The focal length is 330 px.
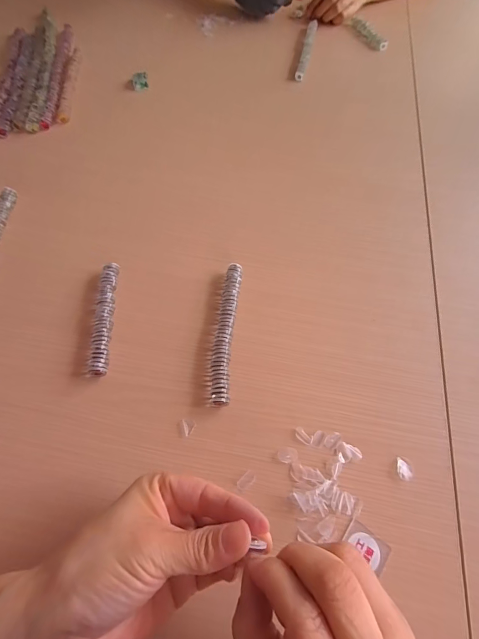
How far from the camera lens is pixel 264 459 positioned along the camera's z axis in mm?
252

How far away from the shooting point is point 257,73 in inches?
20.27

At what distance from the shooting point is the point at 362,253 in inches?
13.92

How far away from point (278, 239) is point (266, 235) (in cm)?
1.5

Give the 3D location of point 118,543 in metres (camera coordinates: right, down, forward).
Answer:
(-0.059, 0.109, 0.161)

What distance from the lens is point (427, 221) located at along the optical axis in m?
0.373

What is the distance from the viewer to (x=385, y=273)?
0.338 meters

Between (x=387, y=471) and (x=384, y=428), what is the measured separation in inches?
1.31

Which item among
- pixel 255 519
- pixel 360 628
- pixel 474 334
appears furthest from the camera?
pixel 474 334

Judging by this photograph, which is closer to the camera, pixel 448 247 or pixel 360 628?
pixel 360 628

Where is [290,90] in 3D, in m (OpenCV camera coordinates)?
(0.077, -0.343, 0.494)

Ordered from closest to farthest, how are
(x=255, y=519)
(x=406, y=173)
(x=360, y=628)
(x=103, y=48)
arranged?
(x=360, y=628)
(x=255, y=519)
(x=406, y=173)
(x=103, y=48)

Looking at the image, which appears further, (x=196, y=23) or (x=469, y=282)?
(x=196, y=23)

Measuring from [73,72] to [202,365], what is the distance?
0.499 meters

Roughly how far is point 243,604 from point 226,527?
3.3cm

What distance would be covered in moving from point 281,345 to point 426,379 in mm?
129

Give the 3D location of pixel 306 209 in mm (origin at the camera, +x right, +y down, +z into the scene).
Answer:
(81, -131, 395)

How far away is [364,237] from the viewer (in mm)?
364

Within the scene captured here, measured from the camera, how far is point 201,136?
45.5 centimetres

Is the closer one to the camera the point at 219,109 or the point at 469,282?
the point at 469,282

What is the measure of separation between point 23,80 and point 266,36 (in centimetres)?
39.7

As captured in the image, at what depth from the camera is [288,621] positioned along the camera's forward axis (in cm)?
12.9

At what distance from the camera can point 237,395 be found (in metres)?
0.278
